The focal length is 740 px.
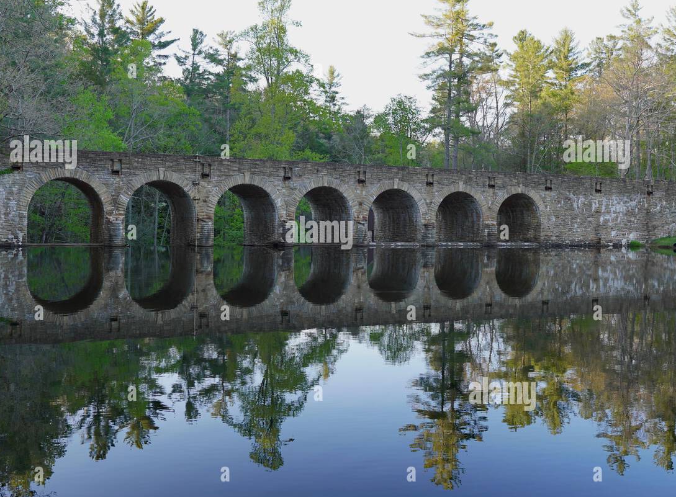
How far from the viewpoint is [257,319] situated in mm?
11773

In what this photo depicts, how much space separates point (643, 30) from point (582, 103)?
611cm

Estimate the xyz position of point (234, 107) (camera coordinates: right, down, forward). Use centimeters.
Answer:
(-779, -1069, 5611)

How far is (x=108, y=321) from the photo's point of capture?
11077 mm

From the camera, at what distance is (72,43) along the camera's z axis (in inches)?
1820

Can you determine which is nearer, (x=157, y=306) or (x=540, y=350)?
(x=540, y=350)

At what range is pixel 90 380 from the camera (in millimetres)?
7250

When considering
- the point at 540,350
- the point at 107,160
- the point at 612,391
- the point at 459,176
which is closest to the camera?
the point at 612,391

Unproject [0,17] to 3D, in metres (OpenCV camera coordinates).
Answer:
(-7.52, -5.17, 16.49)

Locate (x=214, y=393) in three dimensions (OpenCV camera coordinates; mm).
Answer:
(-1168, 1374, 6972)

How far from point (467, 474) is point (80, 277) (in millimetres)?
15278

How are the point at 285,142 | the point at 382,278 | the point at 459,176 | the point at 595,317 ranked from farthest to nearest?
the point at 285,142 → the point at 459,176 → the point at 382,278 → the point at 595,317

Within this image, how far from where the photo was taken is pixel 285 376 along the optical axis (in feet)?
25.4

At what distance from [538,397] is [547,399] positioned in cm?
13

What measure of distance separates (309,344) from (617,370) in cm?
379

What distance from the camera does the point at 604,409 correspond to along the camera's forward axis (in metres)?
6.65

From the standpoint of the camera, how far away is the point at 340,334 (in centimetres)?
1078

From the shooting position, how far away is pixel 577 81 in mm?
59755

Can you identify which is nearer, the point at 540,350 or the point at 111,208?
the point at 540,350

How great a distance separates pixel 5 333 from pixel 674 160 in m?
60.7

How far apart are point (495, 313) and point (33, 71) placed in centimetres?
3151

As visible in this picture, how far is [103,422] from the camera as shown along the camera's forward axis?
586cm

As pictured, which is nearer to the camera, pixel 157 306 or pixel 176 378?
pixel 176 378
